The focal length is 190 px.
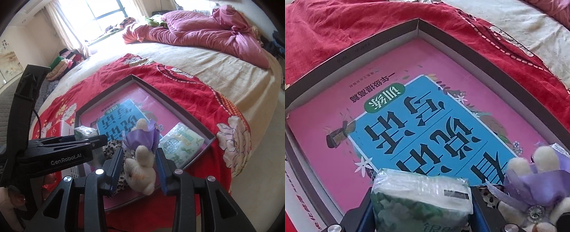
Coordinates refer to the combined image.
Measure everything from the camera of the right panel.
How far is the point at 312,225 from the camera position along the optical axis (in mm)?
87

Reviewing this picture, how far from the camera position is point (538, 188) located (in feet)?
0.372

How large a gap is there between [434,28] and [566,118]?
0.216 m

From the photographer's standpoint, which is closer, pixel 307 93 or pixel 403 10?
pixel 307 93

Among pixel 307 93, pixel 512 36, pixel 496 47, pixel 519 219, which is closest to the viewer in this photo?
pixel 519 219

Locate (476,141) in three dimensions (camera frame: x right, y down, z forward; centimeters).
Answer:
(4.9, 2.5, 18.8)

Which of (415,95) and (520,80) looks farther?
(520,80)

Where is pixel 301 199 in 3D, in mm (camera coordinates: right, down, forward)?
(-86, 53, 101)

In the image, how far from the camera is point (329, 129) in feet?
0.589

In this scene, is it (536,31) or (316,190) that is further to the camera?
(536,31)

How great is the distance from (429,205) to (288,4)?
0.583 m

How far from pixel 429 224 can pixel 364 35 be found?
0.900ft

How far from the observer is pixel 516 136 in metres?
0.197

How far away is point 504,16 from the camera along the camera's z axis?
13.94 inches

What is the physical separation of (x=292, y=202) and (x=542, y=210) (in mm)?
170

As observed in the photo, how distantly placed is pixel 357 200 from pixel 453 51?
20.5cm

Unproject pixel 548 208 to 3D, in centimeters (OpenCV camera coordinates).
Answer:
(9.0, 6.4, 11.0)

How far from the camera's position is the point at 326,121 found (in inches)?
7.21

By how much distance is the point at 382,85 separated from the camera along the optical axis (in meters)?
0.214

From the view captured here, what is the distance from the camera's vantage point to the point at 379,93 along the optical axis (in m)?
0.208

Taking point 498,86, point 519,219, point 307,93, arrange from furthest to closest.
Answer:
point 498,86
point 307,93
point 519,219

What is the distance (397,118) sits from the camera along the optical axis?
194mm

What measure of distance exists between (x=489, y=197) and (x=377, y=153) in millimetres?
106
